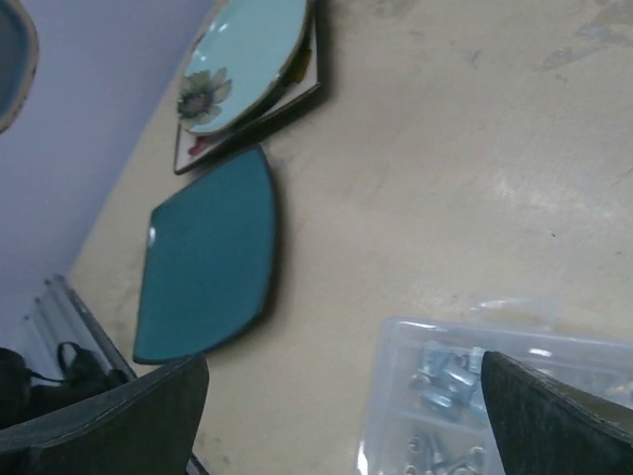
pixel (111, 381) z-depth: 48.9 centimeters
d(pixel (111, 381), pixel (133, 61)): 42.5 centimeters
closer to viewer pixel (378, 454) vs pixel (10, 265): Pixel (378, 454)
